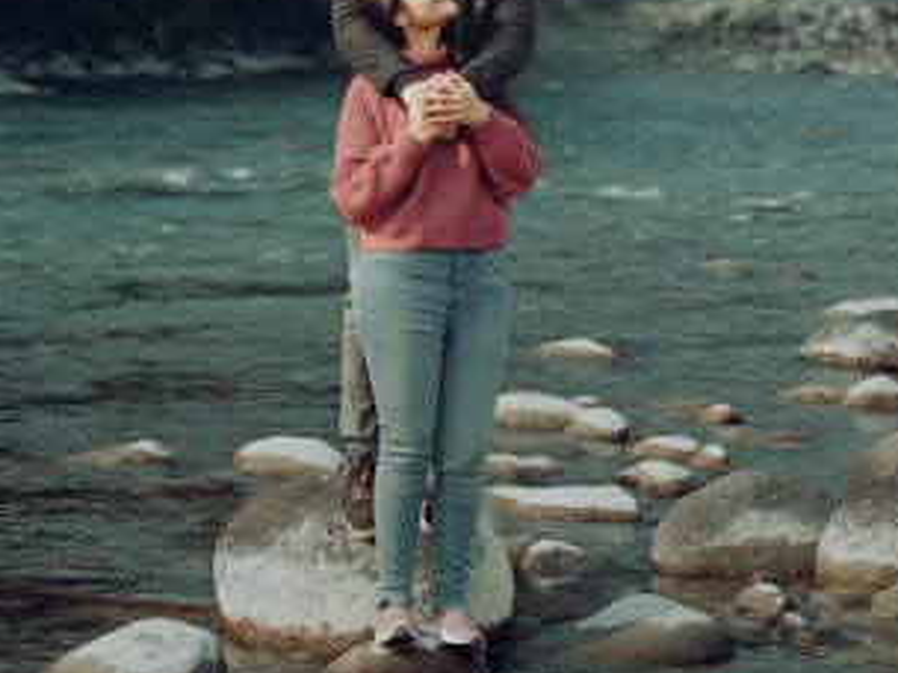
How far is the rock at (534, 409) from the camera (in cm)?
1082.0
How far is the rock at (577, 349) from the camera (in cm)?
1275.8
